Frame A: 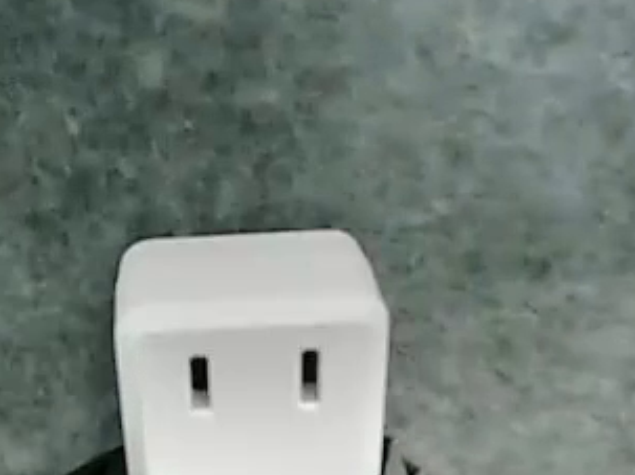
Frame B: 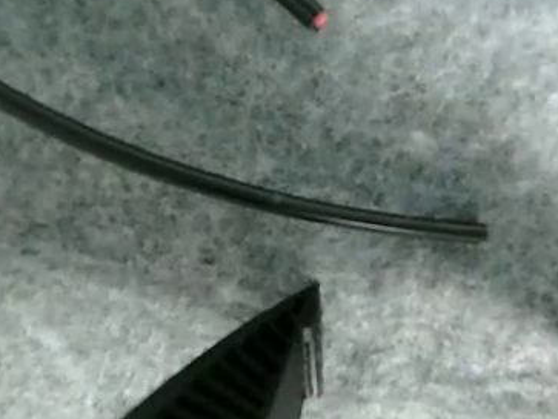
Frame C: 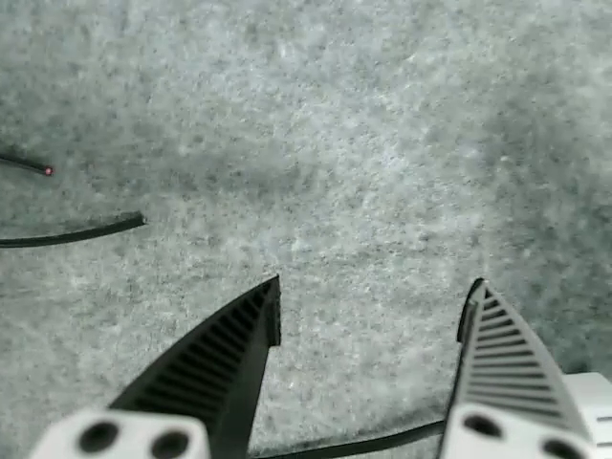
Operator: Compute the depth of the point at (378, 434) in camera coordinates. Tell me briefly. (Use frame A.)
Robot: Close to 11.0 cm.
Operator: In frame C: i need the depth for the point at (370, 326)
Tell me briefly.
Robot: 18.2 cm, roughly.
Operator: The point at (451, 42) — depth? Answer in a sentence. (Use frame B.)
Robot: The point at (451, 42) sits about 10.3 cm away.
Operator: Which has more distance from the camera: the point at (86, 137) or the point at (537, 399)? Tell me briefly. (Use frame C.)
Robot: The point at (86, 137), I'd say.
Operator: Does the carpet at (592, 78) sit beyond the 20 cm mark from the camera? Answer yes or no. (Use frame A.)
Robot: No
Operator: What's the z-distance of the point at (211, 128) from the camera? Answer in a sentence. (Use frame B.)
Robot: The camera is 11.1 cm from the point at (211, 128).
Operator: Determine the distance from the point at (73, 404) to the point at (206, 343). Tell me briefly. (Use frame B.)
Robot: Just about 2.7 cm.
